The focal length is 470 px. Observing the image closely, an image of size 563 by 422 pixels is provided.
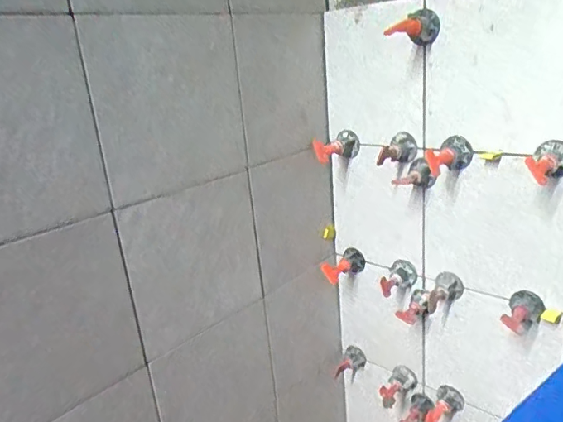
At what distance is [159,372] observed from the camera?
441 mm

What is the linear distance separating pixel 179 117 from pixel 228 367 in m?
0.274

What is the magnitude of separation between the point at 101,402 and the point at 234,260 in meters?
0.175

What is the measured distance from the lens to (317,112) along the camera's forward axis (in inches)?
21.86

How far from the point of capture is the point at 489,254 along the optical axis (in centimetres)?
47.9

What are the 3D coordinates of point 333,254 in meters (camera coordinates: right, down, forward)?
(0.068, 0.057, 0.617)

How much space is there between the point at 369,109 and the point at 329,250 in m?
0.189

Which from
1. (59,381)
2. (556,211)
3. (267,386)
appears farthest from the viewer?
(267,386)

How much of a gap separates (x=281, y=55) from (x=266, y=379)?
0.374 metres

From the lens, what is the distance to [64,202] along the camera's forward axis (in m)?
0.392

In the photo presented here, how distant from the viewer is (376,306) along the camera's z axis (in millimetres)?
612

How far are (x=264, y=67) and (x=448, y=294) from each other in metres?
0.315

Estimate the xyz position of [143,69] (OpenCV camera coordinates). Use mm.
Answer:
(-112, -115, 383)

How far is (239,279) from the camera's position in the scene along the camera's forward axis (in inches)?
19.62

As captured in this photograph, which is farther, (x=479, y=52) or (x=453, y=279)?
(x=453, y=279)

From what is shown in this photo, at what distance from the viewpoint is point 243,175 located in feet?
1.581

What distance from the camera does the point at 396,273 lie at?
54.6 centimetres

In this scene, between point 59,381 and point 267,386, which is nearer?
point 59,381

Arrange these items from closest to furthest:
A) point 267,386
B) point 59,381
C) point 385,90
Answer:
1. point 59,381
2. point 385,90
3. point 267,386

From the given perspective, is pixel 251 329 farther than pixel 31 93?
Yes

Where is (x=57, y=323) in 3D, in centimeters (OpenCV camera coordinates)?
(-17.5, 8.8, 36.9)

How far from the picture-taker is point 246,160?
482 mm

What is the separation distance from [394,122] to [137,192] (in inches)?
11.02
